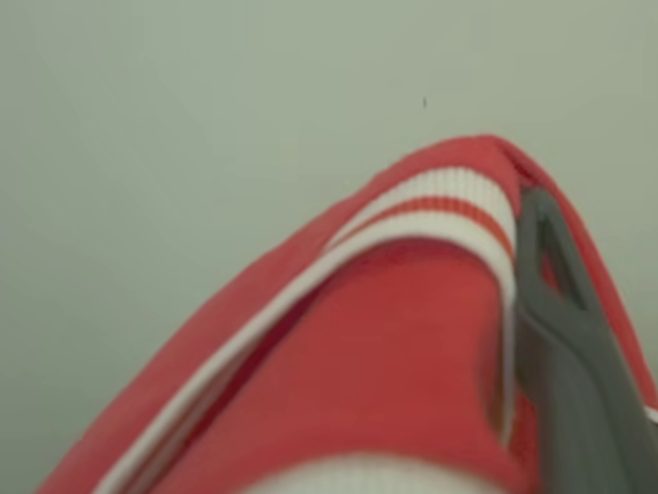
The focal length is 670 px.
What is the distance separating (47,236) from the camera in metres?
0.443

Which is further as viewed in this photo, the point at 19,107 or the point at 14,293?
the point at 14,293

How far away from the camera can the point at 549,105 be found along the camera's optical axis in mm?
454

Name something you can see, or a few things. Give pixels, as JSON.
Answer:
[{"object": "striped garment", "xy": [363, 354]}]

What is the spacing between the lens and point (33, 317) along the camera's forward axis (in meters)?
0.468

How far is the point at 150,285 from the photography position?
1.549 ft

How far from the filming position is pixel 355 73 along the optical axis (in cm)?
42.1

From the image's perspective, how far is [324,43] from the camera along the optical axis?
1.344 feet

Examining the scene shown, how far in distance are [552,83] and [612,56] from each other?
0.051 m

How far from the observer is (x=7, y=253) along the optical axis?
17.48 inches

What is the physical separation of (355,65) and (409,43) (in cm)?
3.7

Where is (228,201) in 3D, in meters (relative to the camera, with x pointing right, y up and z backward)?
(-0.063, 0.030, -0.452)

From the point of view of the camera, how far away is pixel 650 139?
1.580 feet

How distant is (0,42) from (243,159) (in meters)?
0.142

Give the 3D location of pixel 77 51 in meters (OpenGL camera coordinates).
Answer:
(-0.138, 0.109, -0.395)

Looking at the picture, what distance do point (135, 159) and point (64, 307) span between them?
11.1 cm
